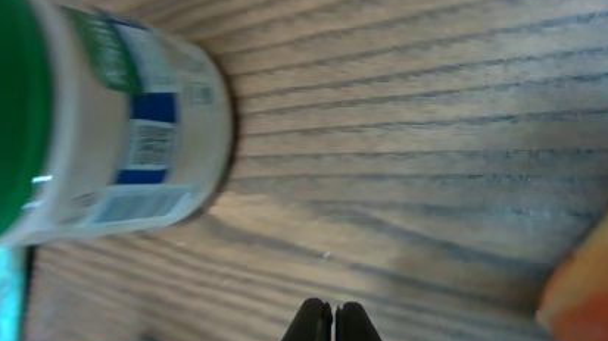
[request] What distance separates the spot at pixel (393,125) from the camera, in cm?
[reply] That's 12.9 centimetres.
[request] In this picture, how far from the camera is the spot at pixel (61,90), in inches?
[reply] It's 4.1 inches away.
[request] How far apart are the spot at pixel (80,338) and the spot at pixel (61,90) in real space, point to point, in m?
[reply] Looks like 0.133 metres.
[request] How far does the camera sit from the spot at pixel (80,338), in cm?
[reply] Around 20.0 centimetres.
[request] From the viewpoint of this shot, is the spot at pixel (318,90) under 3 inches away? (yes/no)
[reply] no
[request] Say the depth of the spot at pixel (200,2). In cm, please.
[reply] Close to 16.6 centimetres.
